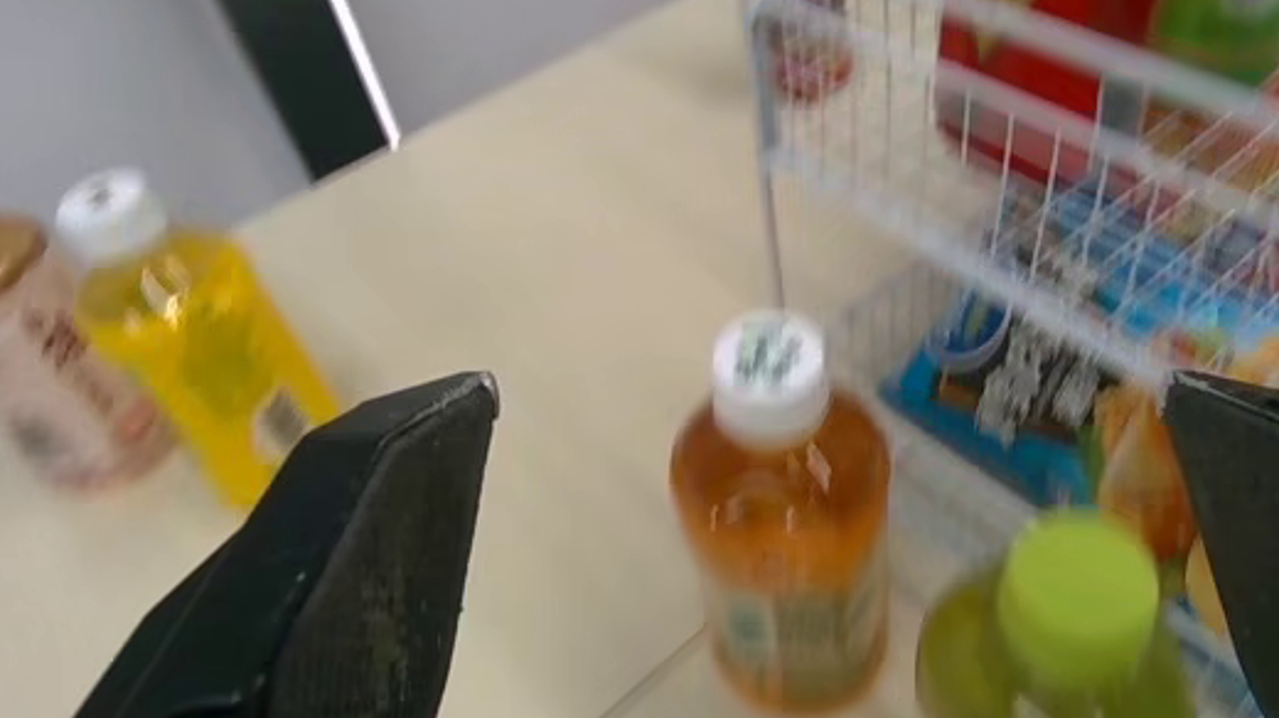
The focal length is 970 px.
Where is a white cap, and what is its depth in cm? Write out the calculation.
Location: (768, 367)
Endpoints: (772, 313), (772, 446)
Size in pixels = 446 - 313 = 133 px
Actual size ≈ 3.4 cm
Distance = focal length · actual size / size in pixels = 970 · 3.4 / 133 = 24.8 cm
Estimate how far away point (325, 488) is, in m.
0.07
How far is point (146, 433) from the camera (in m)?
0.43
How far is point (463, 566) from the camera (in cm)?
9.0
